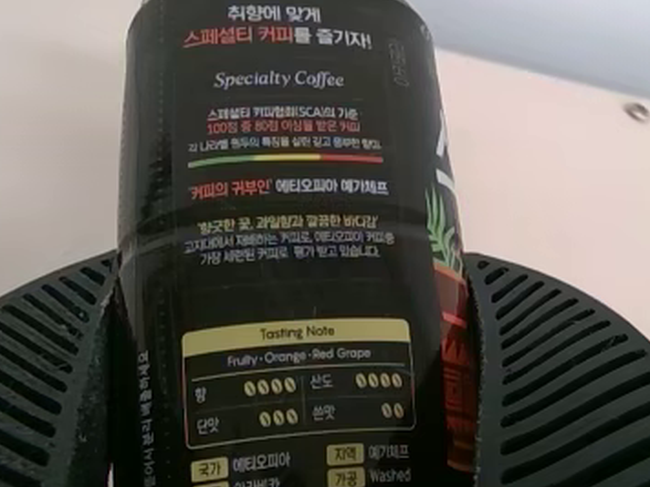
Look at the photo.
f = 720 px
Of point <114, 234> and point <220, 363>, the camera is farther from point <114, 234>.
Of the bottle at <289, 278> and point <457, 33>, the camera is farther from point <457, 33>.
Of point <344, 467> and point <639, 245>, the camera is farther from point <639, 245>.
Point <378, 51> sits 114 millimetres from the camera.
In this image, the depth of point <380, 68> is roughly 113 millimetres.
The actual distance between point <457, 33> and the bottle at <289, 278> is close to 407 millimetres.
